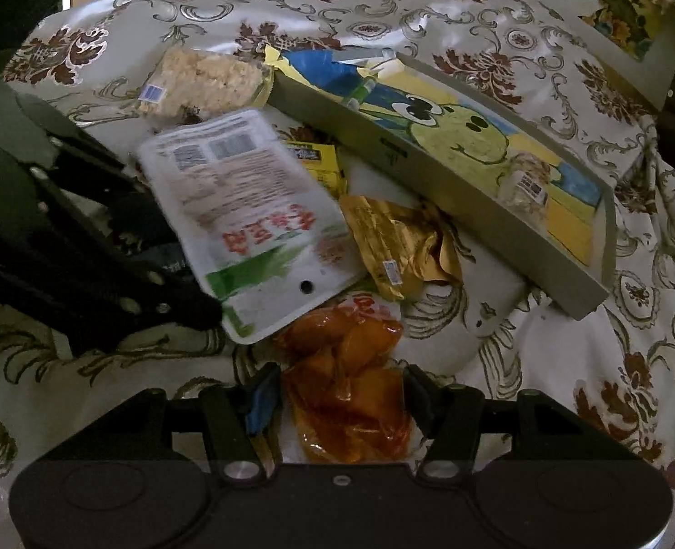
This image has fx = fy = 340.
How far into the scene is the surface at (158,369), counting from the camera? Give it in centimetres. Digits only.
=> 13.8
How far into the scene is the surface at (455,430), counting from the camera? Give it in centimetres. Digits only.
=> 6.7
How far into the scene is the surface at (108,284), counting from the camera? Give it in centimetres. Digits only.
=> 9.4
